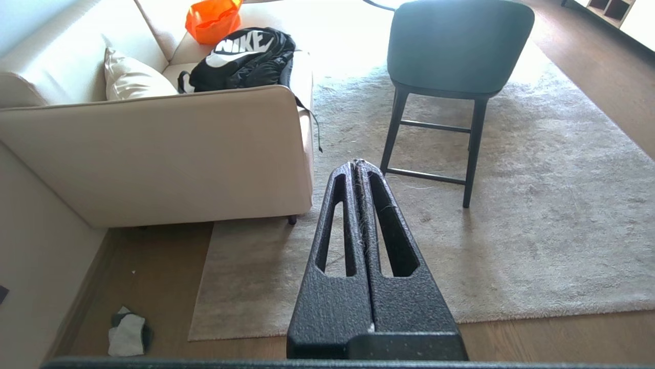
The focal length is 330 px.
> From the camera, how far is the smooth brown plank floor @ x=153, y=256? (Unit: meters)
1.313 m
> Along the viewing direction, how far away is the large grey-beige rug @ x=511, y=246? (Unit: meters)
1.226 m
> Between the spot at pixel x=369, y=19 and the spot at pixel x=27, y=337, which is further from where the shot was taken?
the spot at pixel x=369, y=19
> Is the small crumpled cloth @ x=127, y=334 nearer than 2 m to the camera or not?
yes
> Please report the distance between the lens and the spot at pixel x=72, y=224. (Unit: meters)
1.156 m
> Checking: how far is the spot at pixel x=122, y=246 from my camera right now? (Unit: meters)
1.357 m
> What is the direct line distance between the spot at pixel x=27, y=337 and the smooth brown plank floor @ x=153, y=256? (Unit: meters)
0.423 m
